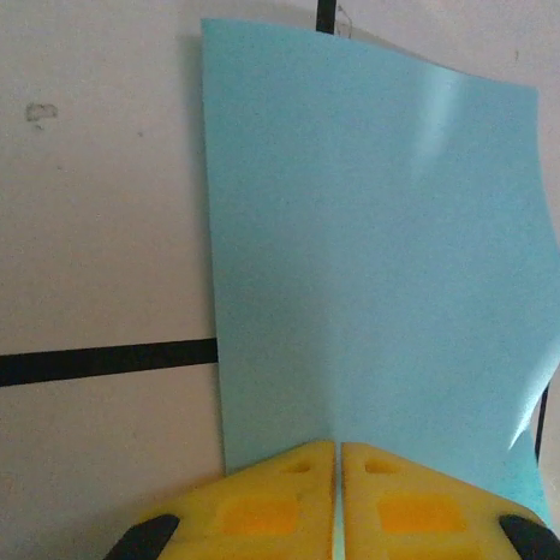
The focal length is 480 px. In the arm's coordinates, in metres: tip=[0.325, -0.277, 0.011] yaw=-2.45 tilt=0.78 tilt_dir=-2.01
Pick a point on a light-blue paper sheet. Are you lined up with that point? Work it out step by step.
Light-blue paper sheet: at (394, 297)
Going straight down, the gripper lands at: (330, 461)
Offset right in the image ≈ 0.016 m
Offset up in the image ≈ 0.032 m
Image right, in the arm's axes = (cos(yaw), sin(yaw)) = (cos(-2.45), sin(-2.45)) = (-0.770, -0.638)
Image up, in the arm's axes = (-sin(yaw), cos(yaw)) = (0.638, -0.770)
Move = offset right × image right + offset up × image up = 0.016 × (-0.770, -0.638) + 0.032 × (0.638, -0.770) = (0.008, -0.035) m
Target = tip + move = (0.325, -0.277) + (0.008, -0.035) = (0.333, -0.312) m
Distance to move = √(0.008² + (-0.035)²) = 0.036 m
Lined up (within 0.02 m)? 0.036 ≥ 0.02, so no
